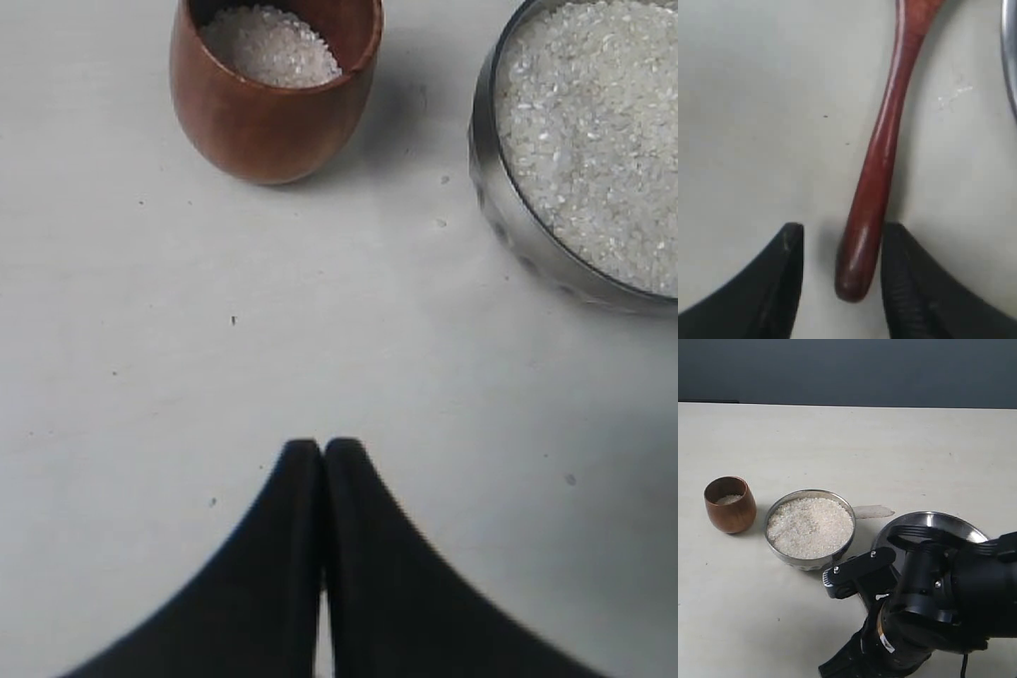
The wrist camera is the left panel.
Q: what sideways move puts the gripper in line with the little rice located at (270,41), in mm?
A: left by 19 millimetres
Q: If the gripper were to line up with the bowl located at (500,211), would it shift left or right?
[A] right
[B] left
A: A
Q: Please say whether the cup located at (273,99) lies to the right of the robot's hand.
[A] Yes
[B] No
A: B
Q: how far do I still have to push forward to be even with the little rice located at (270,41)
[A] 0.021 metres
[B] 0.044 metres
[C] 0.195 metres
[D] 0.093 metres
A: C
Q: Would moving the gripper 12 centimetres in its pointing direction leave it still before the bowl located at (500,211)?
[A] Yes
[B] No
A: A
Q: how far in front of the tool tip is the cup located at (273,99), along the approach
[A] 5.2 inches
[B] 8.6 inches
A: A
